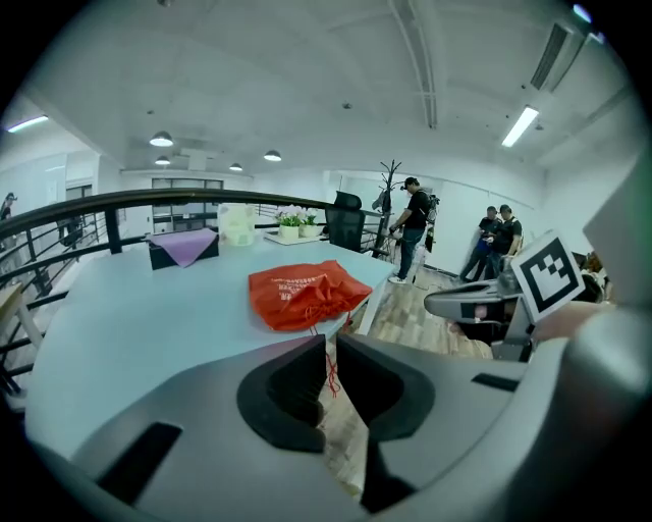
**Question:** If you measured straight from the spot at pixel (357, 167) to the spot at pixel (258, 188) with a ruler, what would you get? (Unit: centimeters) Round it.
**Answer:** 413 cm

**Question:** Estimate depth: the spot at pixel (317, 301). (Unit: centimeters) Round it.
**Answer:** 27 cm

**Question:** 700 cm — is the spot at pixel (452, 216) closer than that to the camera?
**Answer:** yes

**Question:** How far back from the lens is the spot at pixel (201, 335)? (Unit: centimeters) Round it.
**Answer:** 20 cm

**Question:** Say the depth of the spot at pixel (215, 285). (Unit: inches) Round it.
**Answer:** 14 in

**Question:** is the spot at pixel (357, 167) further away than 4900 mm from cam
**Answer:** no

